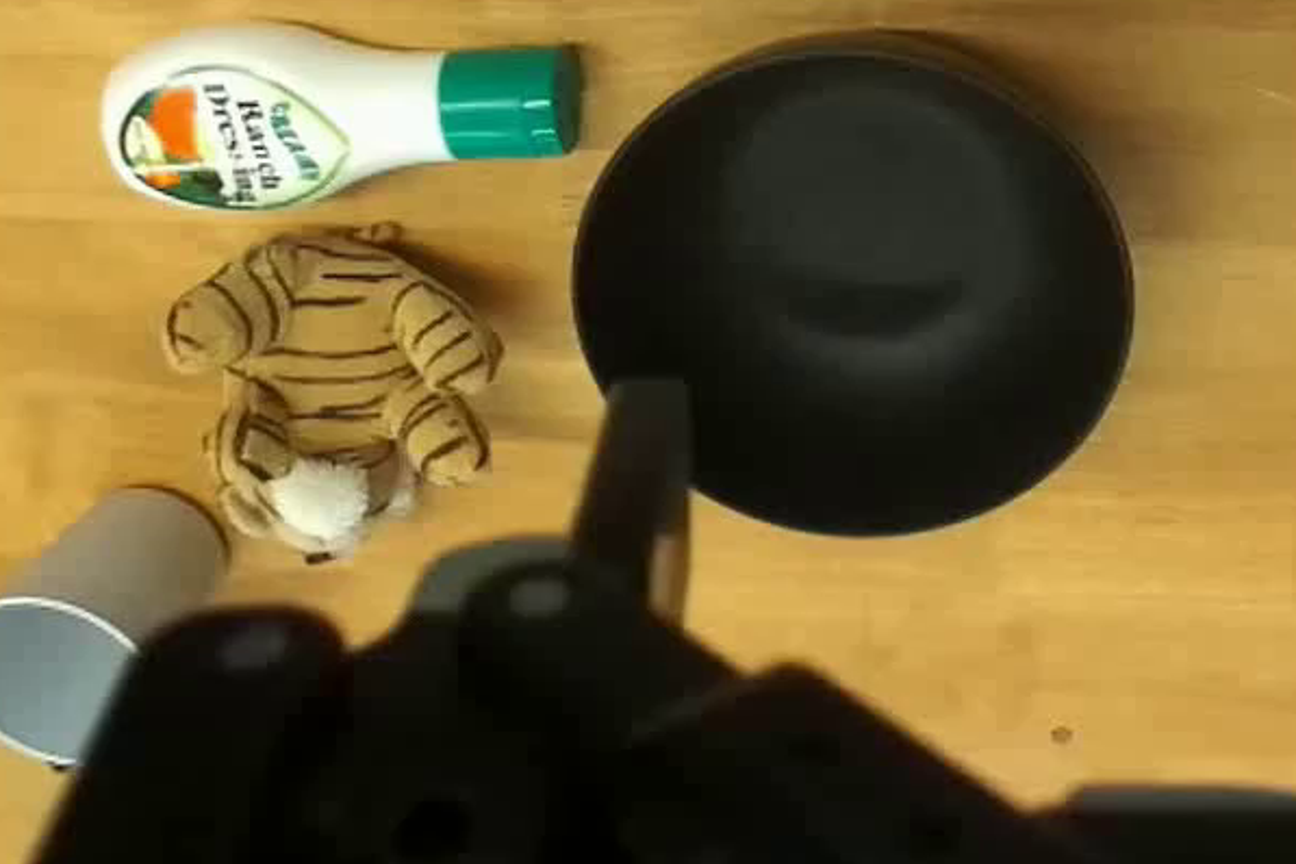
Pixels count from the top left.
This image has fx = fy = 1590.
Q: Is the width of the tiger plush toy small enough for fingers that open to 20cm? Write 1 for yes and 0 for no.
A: 1
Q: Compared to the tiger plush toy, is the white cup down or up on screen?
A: down
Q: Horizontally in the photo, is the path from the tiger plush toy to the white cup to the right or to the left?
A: left
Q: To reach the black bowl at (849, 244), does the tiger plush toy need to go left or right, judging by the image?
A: right
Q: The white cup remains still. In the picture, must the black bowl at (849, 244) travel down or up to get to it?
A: down
